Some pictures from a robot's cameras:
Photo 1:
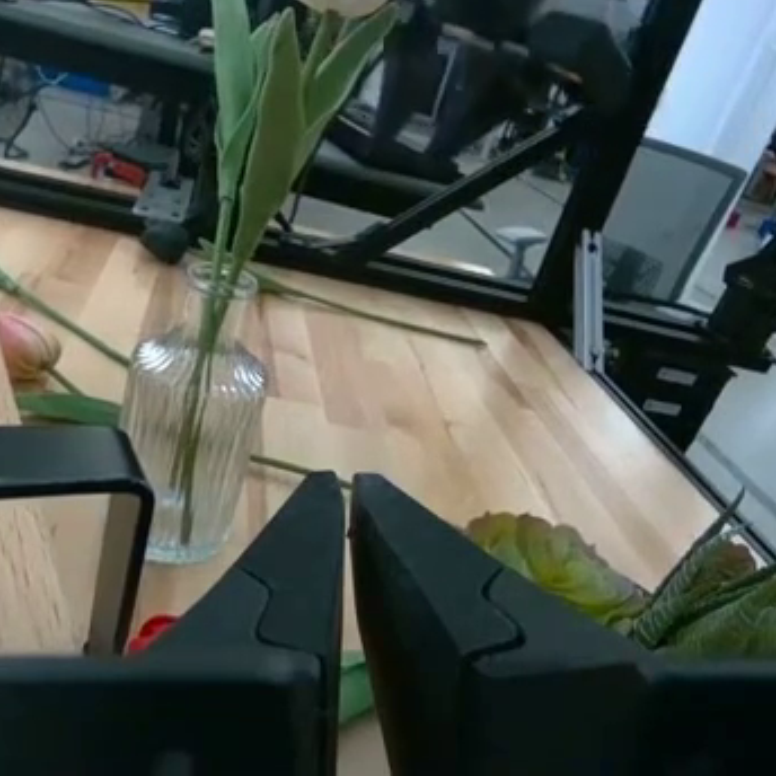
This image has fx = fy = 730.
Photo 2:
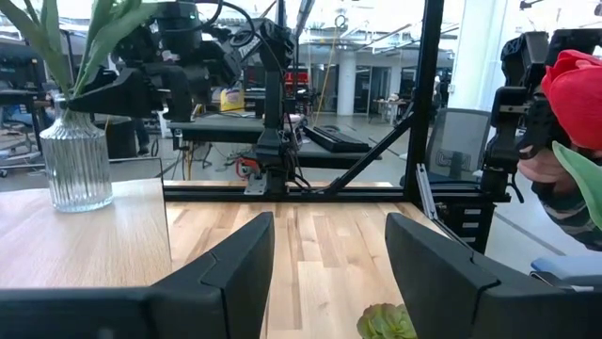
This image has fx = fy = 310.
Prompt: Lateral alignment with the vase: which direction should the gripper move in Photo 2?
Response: Left.

